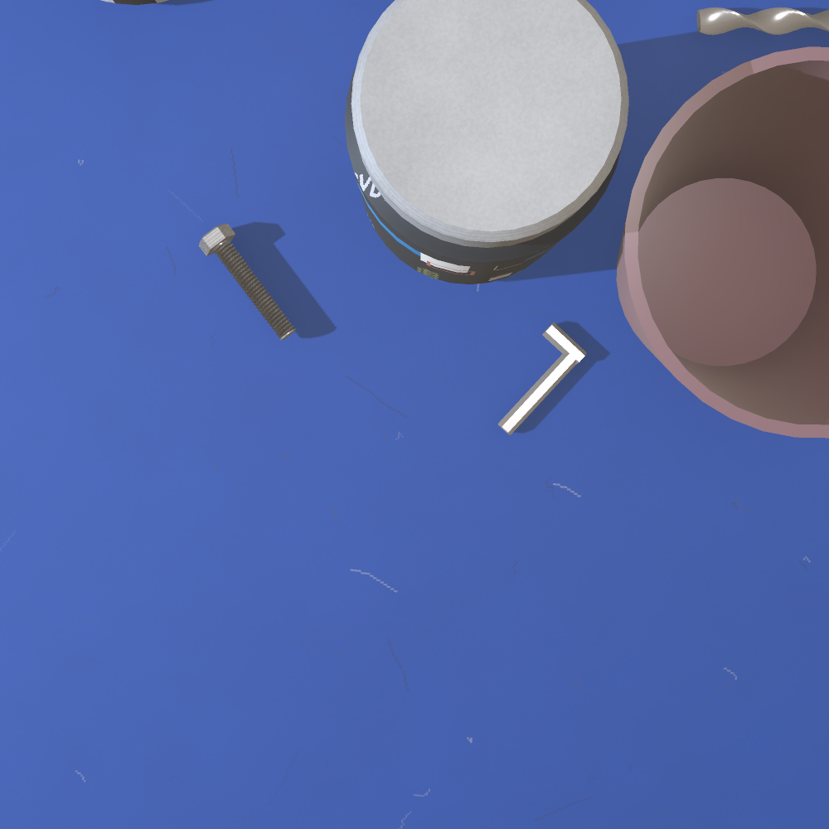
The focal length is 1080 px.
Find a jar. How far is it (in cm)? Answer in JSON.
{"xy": [484, 130], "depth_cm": 22.5}
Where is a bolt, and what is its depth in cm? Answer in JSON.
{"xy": [245, 278], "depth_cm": 31.4}
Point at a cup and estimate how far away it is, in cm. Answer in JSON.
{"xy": [739, 244], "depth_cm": 31.7}
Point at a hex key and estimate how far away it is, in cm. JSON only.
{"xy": [546, 380], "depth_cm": 31.8}
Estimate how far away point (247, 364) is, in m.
0.32
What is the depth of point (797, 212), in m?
0.32
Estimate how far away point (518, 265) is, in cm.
27.5
